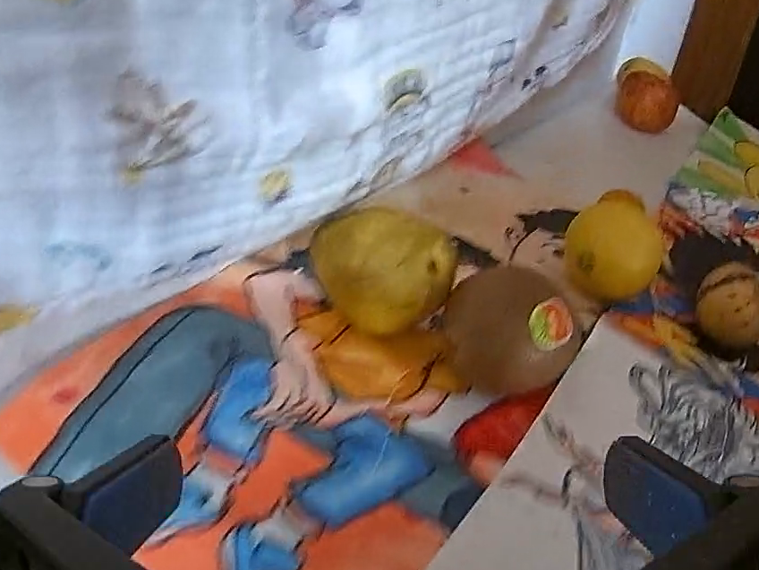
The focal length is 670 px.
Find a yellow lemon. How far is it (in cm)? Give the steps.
Position in the image: (614, 253)
Endpoints: (583, 210), (643, 291)
Apparent size = sqrt((643 - 583)^2 + (291 - 210)^2) = 101 px
Actual size: about 5.4 cm
Distance = focal length * actual size / apparent size = 670 * 5.4 / 101 = 35.8 cm
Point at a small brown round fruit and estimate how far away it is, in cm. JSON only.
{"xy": [733, 302], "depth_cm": 32.1}
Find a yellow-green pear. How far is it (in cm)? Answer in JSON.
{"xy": [384, 269], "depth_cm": 26.4}
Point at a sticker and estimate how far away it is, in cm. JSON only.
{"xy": [552, 325], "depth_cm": 25.5}
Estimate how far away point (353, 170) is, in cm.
27.6
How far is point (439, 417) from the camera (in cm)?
25.9
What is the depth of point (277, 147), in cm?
22.6
